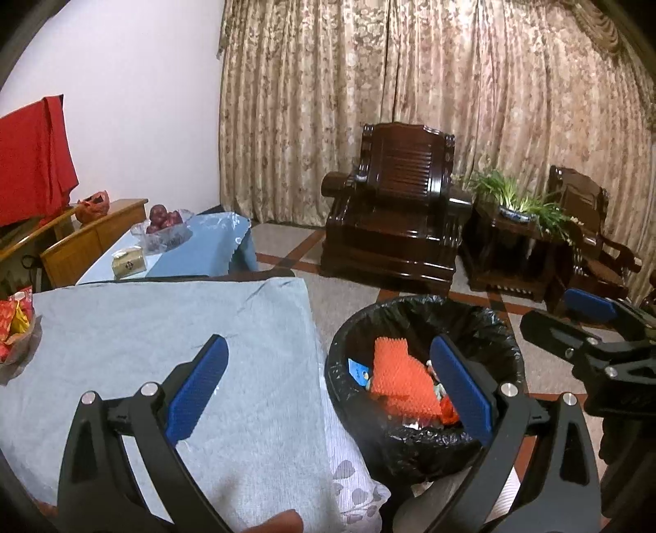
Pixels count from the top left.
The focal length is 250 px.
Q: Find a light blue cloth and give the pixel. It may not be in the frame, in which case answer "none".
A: <163, 327>
